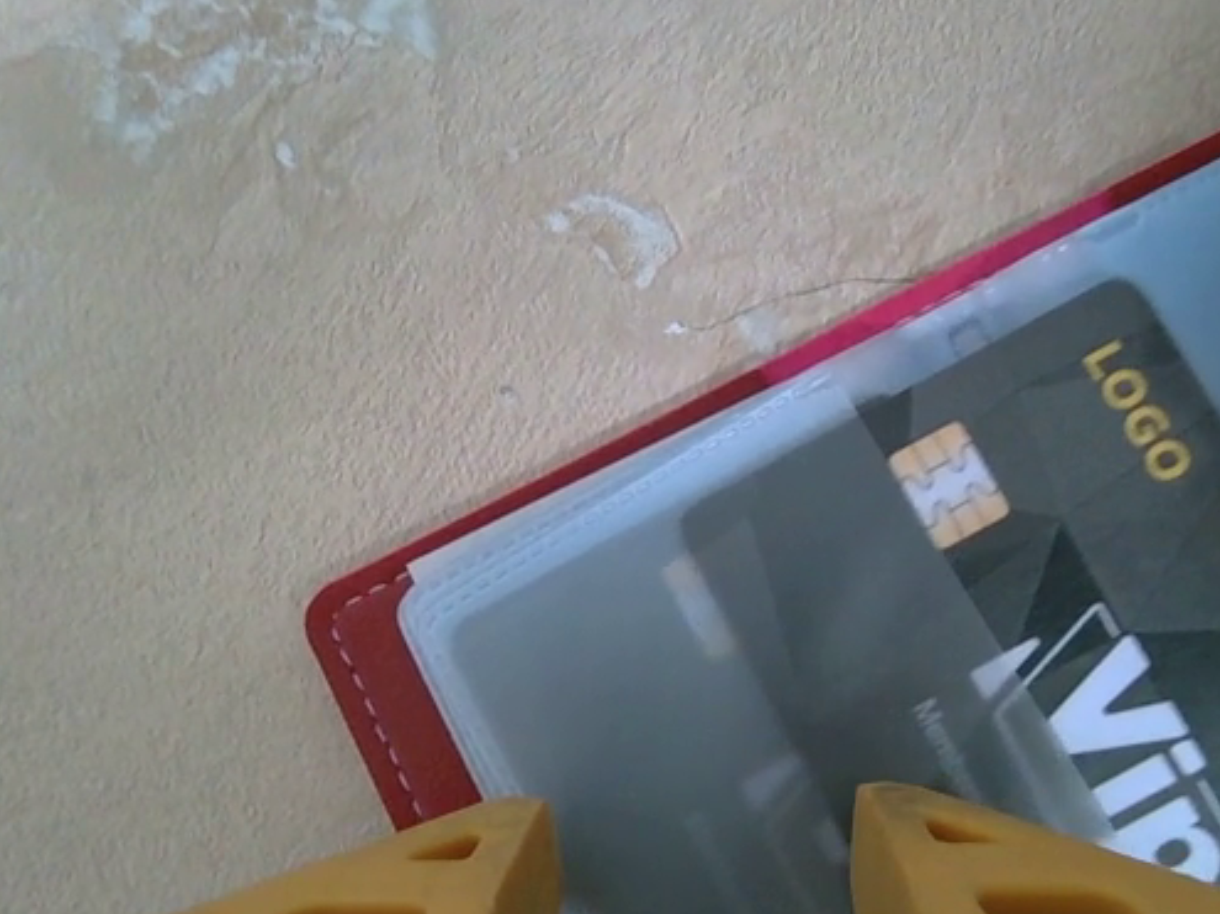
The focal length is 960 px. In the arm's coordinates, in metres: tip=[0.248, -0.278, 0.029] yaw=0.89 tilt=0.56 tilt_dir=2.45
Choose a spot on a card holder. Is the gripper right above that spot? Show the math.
Card holder: at (361, 651)
Going straight down, the gripper lands at: (695, 827)
Error right in the image ≈ -0.037 m
Error up in the image ≈ 0.017 m
Image right, in the arm's axes = (cos(yaw), sin(yaw)) = (cos(0.89), sin(0.89)) = (0.629, 0.777)
Image up, in the arm's axes = (-sin(yaw), cos(yaw)) = (-0.777, 0.629)
Move = error right × image right + error up × image up = -0.037 × (0.629, 0.777) + 0.017 × (-0.777, 0.629) = (-0.036, -0.018) m
Target = tip + move = (0.248, -0.278) + (-0.036, -0.018) = (0.212, -0.296) m
Distance to move = √((-0.036)² + (-0.018)²) = 0.040 m
Lined up (within 0.02 m)? 0.040 ≥ 0.02, so no
